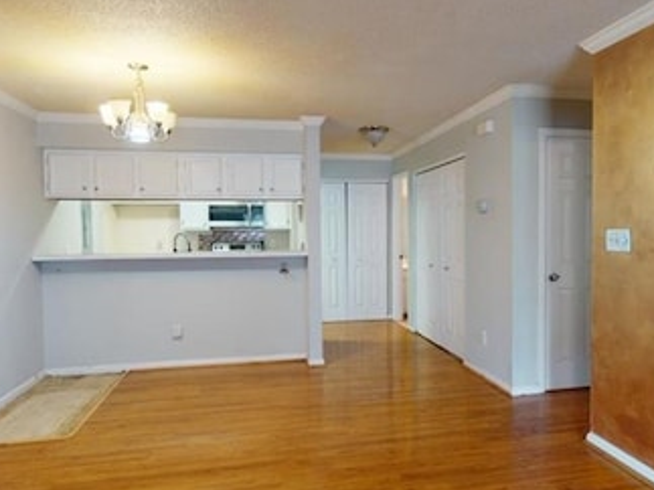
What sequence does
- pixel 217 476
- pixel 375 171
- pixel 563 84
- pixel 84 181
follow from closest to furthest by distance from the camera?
pixel 217 476 → pixel 563 84 → pixel 84 181 → pixel 375 171

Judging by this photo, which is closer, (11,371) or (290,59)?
(290,59)

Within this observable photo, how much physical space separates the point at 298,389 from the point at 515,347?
5.76 ft

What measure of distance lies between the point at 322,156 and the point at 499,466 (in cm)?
473

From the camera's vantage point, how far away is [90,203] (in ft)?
16.3

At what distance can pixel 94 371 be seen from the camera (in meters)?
4.63

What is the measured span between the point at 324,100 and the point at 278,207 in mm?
1504

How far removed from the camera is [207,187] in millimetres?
4675

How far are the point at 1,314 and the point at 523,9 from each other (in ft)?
13.3

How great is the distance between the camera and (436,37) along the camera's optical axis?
266 centimetres

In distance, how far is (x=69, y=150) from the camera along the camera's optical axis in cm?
453

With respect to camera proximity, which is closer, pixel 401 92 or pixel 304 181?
pixel 401 92

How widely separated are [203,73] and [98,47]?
659 millimetres

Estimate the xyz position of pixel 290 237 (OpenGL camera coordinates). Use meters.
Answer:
(-0.37, 0.07, -5.23)

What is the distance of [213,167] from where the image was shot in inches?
185

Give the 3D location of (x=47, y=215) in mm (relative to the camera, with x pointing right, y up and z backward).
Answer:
(-2502, 264, -4583)

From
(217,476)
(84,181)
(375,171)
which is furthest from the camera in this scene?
(375,171)

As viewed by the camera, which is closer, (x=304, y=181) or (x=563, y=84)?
(x=563, y=84)

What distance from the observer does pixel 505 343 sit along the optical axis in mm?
3790

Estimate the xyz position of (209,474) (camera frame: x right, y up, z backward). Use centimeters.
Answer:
(-62, -123, -267)

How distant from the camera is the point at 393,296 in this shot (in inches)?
269

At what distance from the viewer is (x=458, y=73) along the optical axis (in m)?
3.28

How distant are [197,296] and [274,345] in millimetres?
892
